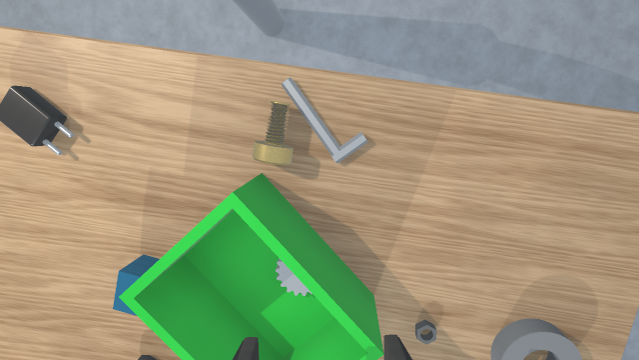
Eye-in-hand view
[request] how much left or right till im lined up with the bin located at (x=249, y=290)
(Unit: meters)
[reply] 0.062 meters left, roughly.
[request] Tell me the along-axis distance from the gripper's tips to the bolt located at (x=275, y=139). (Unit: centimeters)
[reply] 11.2 centimeters forward.
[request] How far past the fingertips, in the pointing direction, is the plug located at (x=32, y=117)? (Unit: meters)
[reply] Close to 0.128 meters.
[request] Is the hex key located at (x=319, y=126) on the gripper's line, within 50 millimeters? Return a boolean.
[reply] false
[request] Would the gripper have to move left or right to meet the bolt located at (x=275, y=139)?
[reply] Left.
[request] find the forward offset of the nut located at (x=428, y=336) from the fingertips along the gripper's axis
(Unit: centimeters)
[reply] Something like 12.3 centimeters.
